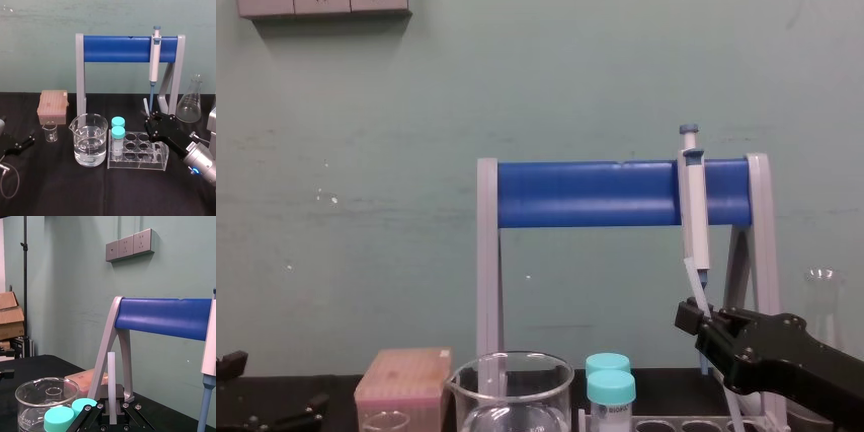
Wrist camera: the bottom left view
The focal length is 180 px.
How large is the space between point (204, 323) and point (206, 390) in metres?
0.098

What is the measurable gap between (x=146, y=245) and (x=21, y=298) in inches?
64.42

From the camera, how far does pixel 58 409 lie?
0.679 ft

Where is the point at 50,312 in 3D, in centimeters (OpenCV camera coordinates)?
(-47.4, -9.4, 143.2)

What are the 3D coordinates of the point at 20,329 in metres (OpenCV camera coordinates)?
(-0.878, 0.056, 1.732)

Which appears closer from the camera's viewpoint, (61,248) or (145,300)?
(145,300)

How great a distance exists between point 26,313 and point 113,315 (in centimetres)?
96.0

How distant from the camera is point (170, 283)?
718 millimetres

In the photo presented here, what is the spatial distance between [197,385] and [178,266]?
0.453 meters

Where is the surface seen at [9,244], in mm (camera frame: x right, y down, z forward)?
(-1192, -960, 2085)

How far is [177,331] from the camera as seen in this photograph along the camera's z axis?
0.984 feet

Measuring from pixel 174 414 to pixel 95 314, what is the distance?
2.340ft

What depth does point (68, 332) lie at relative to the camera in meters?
1.263

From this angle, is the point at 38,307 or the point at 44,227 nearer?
the point at 44,227

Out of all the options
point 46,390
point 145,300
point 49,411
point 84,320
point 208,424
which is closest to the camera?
point 49,411

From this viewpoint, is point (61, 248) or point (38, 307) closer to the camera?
point (61, 248)

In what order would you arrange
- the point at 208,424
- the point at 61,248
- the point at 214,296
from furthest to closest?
1. the point at 61,248
2. the point at 208,424
3. the point at 214,296

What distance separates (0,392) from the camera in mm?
476

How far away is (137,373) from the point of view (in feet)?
2.790

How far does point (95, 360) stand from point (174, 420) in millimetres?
707

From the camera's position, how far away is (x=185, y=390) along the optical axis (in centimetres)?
69.4

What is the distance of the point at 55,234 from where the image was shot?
1298 mm

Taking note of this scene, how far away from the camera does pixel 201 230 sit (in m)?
0.629
